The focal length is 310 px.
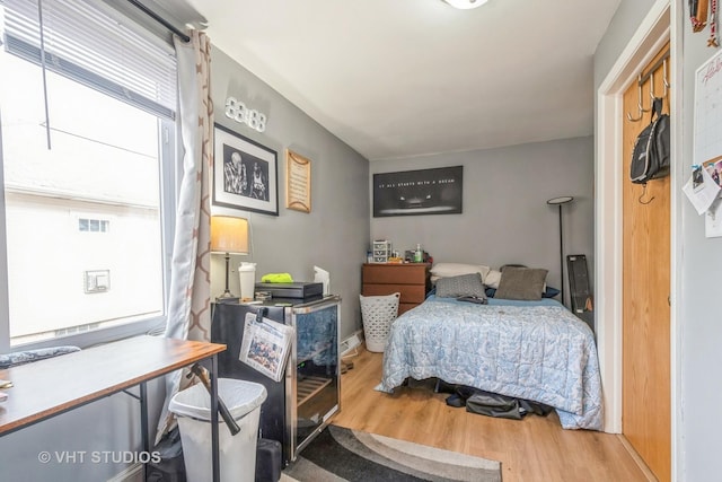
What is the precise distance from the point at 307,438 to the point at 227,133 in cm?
189

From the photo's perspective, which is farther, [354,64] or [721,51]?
[354,64]

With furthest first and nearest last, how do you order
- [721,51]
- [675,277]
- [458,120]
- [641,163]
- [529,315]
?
[458,120]
[529,315]
[641,163]
[675,277]
[721,51]

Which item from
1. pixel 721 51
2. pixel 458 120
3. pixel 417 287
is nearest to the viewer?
pixel 721 51

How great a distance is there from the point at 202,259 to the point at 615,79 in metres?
2.40

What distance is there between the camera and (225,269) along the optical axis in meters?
1.95

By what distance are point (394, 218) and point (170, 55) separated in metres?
3.09

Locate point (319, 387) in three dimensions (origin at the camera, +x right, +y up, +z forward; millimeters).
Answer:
(-260, -925, 1984)

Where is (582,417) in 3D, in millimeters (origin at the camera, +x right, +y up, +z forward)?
(1347, -1070, 1911)

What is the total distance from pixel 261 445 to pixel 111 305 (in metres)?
0.97

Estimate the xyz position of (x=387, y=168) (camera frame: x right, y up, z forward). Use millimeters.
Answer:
(365, 994, 4328)

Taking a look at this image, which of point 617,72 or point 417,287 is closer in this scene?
point 617,72

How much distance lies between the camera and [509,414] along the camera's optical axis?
2.10m

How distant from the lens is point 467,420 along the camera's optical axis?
2090 millimetres

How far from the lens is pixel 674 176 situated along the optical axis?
3.63ft

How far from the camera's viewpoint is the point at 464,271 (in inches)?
143

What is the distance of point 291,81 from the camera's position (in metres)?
2.34

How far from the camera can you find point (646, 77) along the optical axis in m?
1.54

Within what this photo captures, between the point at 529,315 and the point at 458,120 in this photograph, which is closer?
the point at 529,315

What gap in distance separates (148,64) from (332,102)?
1392 mm

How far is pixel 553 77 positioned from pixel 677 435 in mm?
2261

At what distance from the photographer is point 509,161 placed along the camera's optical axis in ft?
12.5

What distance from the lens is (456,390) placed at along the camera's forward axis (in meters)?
2.40
